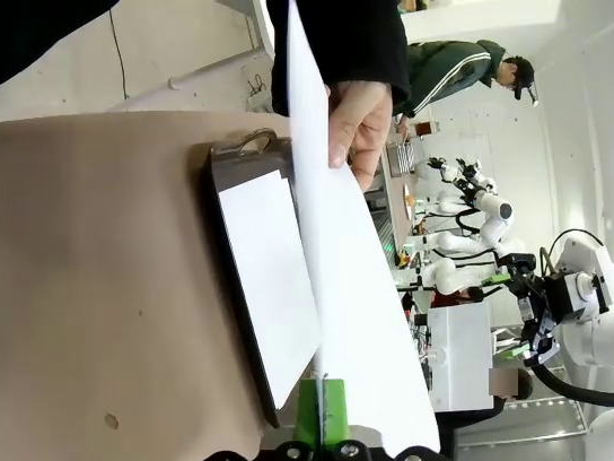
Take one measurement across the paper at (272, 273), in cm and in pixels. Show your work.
Actual size ≈ 30.4 cm
Endpoints: (252, 181), (296, 382)
Size in pixels = sqrt((296 - 252)^2 + (382 - 181)^2) = 206 px
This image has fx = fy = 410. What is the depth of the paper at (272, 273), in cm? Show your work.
Depth = focal length * actual size / size in pixels = 410 * 30.4 / 206 = 60.5 cm
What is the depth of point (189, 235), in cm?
41.4
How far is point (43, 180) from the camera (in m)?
0.252
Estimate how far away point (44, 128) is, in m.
0.251
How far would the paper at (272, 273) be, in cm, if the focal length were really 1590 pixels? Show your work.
Depth = focal length * actual size / size in pixels = 1590 * 30.4 / 206 = 234.6 cm
